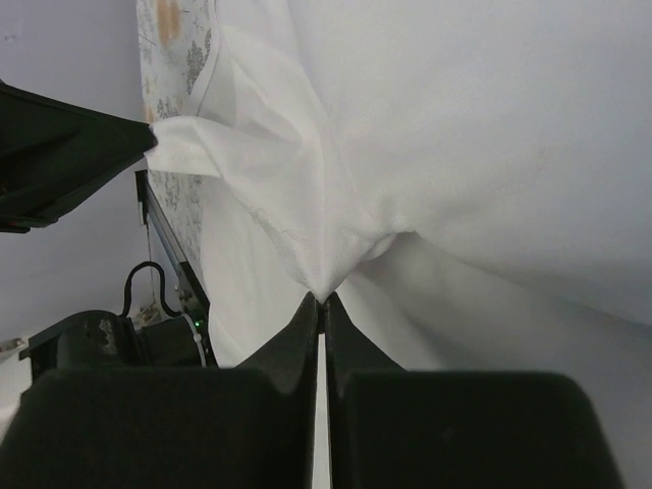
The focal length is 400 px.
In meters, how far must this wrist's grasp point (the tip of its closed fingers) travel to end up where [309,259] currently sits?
0.018

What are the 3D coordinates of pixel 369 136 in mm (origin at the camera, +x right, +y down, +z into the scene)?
(15, -40, 142)

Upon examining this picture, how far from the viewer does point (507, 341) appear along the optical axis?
0.119 m

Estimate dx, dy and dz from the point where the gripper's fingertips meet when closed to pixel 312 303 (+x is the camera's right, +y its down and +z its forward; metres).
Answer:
(-0.003, -0.002, -0.019)

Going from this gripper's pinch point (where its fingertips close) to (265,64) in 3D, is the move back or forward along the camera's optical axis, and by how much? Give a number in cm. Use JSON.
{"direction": "forward", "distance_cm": 3.6}

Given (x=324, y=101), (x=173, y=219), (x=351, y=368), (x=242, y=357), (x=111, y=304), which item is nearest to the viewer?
(x=351, y=368)

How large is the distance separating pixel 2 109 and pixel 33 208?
0.049 meters

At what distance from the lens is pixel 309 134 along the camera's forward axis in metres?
0.169

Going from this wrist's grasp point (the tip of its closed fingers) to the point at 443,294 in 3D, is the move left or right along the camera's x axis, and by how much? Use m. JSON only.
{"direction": "right", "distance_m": 0.042}

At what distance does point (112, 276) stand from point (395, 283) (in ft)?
2.122

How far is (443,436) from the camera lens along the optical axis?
0.099ft

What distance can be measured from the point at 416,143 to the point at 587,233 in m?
0.056

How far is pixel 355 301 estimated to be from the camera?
0.599 feet

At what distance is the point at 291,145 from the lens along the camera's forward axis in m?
0.174

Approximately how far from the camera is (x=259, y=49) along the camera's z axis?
0.615 feet

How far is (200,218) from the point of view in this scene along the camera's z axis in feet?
1.231

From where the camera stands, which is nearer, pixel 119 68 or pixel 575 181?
pixel 575 181

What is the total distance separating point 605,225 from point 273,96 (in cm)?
14.4

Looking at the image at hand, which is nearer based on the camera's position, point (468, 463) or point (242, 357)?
point (468, 463)

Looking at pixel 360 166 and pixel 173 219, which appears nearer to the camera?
pixel 360 166

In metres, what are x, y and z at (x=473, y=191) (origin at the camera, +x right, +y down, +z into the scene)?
(0.042, -0.017, 0.114)

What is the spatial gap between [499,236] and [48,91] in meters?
0.562

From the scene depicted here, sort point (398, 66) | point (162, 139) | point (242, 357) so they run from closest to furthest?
point (398, 66) < point (162, 139) < point (242, 357)

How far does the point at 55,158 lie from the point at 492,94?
0.666 feet

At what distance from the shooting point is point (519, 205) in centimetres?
10.6

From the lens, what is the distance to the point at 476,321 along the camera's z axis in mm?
127

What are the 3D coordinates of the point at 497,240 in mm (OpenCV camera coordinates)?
(49, -2, 113)
